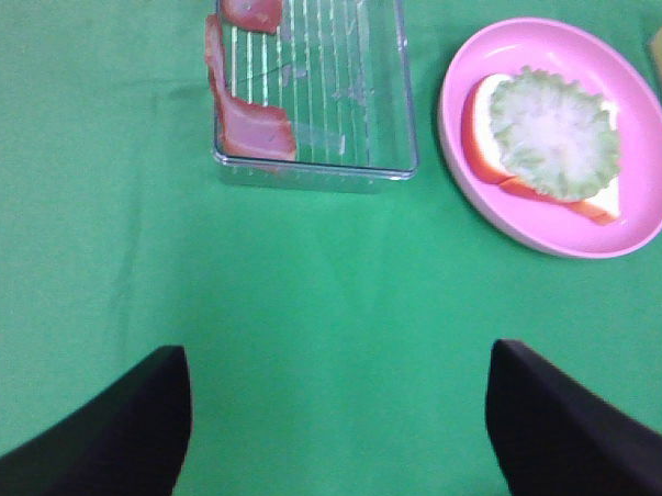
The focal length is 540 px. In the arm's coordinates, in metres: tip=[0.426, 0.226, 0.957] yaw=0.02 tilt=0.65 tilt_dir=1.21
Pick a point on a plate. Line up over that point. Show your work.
Plate: at (554, 46)
Where the gripper would land: (225, 372)
Offset right in the image ≈ 0.263 m
Offset up in the image ≈ 0.276 m
Image right, in the arm's axes = (cos(yaw), sin(yaw)) = (cos(0.02), sin(0.02)) = (1.000, 0.020)
Image up, in the arm's axes = (-sin(yaw), cos(yaw)) = (-0.020, 1.000)
Move = offset right × image right + offset up × image up = 0.263 × (1.000, 0.020) + 0.276 × (-0.020, 1.000) = (0.257, 0.281) m
Goal = tip + move = (0.426, 0.226) + (0.257, 0.281) = (0.683, 0.507) m
Length of the move = √(0.257² + 0.281²) = 0.381 m
Lined up to begin with (within 0.02 m)? 0.381 ≥ 0.02, so no
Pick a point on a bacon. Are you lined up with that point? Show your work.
Bacon: at (257, 131)
Where the gripper would land: (225, 372)
Offset right in the image ≈ 0.012 m
Offset up in the image ≈ 0.165 m
Image right, in the arm's axes = (cos(yaw), sin(yaw)) = (cos(0.02), sin(0.02)) = (1.000, 0.020)
Image up, in the arm's axes = (-sin(yaw), cos(yaw)) = (-0.020, 1.000)
Move = offset right × image right + offset up × image up = 0.012 × (1.000, 0.020) + 0.165 × (-0.020, 1.000) = (0.009, 0.165) m
Goal = tip + move = (0.426, 0.226) + (0.009, 0.165) = (0.435, 0.391) m
Length of the move = √(0.009² + 0.165²) = 0.165 m
Lined up (within 0.02 m)? 0.165 ≥ 0.02, so no
